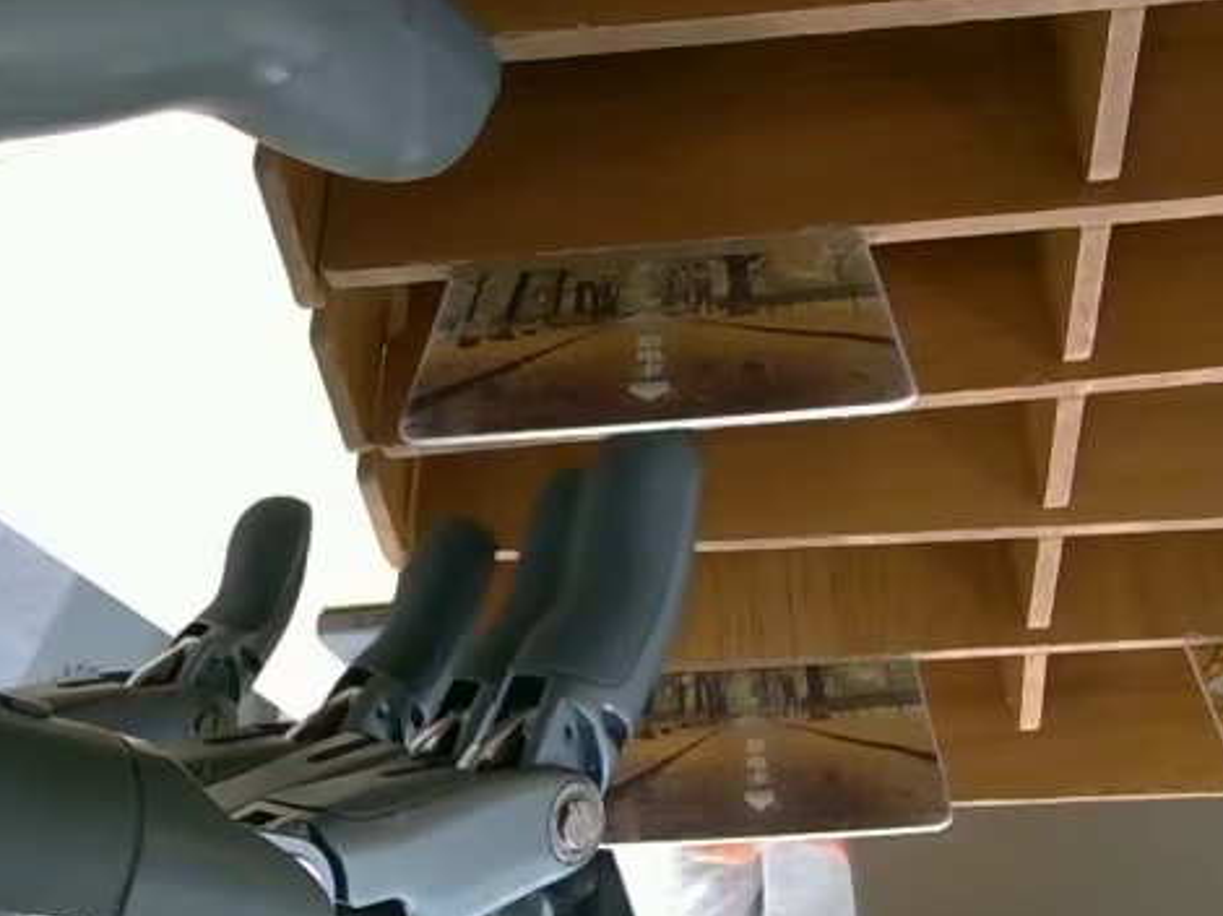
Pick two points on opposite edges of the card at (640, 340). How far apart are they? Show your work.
Physical size ≈ 5.3 cm
Opposite edges: (423, 360), (890, 318)
Size in the image = √((890 − 423)² + (360 − 318)²) = 469 px
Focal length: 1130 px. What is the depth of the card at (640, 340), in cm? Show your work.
Depth = focal length × physical size ÷ size in the image = 1130 × 5.3 ÷ 469 = 12.8 cm
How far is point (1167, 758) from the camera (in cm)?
19.2
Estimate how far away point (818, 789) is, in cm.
17.0
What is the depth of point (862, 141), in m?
0.143
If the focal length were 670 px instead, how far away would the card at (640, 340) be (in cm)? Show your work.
Depth = focal length × physical size ÷ size in the image = 670 × 5.3 ÷ 469 = 7.6 cm
